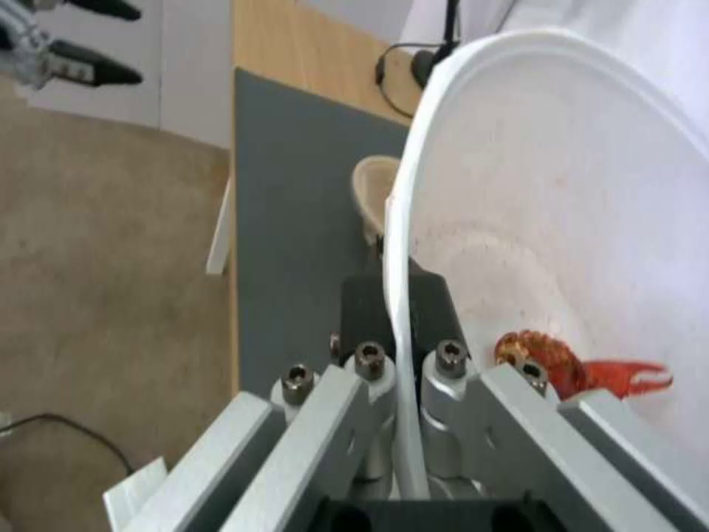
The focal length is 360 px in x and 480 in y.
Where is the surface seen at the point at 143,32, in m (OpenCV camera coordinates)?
(-0.710, -0.590, 1.186)

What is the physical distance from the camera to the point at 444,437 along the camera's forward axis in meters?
0.09

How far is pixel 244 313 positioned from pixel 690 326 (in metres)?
0.39

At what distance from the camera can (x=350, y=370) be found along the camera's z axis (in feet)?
0.31

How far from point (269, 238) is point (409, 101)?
490 mm

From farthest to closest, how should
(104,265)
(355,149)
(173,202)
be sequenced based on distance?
(173,202)
(104,265)
(355,149)

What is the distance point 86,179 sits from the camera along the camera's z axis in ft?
3.99

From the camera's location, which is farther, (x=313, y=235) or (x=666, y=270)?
(x=313, y=235)

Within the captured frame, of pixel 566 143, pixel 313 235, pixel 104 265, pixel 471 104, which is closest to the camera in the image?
pixel 471 104

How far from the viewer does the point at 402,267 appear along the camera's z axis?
0.354 ft

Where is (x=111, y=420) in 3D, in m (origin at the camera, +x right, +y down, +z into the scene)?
(-0.648, 0.306, 0.943)

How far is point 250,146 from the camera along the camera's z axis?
54.9 centimetres

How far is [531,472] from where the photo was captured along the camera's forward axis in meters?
0.07

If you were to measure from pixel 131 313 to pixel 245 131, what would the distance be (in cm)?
77.8

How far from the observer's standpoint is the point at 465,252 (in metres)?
0.20

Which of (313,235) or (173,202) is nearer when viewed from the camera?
(313,235)

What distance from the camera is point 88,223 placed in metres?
1.15

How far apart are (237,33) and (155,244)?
2.483ft

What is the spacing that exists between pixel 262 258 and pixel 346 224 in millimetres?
147

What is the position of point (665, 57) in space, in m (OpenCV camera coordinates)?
(0.555, -0.281, 0.633)

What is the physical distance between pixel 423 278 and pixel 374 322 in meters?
0.02

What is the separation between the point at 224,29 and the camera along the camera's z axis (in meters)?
1.23
